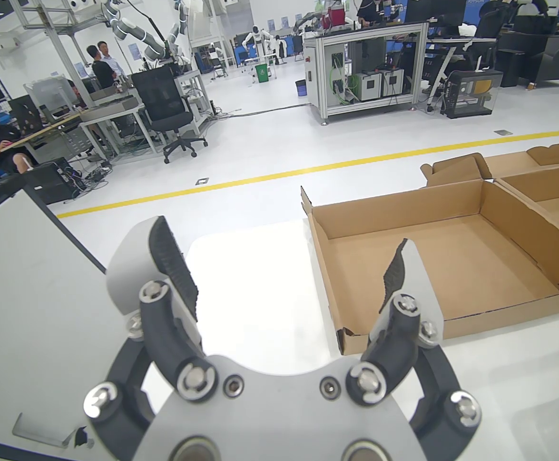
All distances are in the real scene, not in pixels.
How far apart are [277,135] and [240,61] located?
5.01m

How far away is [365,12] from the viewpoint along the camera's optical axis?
8.571 feet

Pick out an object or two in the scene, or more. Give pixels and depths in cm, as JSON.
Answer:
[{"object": "empty cardboard box", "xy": [397, 224], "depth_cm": 41.5}, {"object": "equipment rack", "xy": [360, 75], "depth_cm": 270.9}, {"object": "pale floor", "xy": [280, 136], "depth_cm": 288.2}, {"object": "office chair", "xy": [170, 107], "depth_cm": 285.4}]

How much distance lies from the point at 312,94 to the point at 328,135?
0.81 m

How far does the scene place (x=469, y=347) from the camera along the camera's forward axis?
0.25 meters

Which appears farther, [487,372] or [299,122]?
[299,122]

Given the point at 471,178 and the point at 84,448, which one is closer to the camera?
the point at 84,448

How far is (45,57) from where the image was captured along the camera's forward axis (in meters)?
3.34

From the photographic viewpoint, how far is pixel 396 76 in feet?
8.85

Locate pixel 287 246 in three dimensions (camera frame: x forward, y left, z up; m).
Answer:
(0.443, -0.016, -0.031)

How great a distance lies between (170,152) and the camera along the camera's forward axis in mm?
3049

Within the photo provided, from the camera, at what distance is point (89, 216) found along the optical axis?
7.496 ft

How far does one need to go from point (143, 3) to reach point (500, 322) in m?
5.61

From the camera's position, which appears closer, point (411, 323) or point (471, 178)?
point (411, 323)

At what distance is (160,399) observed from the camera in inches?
10.16

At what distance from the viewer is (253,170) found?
7.708 ft

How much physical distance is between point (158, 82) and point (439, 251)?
11.438 feet

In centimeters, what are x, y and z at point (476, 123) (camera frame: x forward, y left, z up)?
(230.8, -213.5, 116.0)
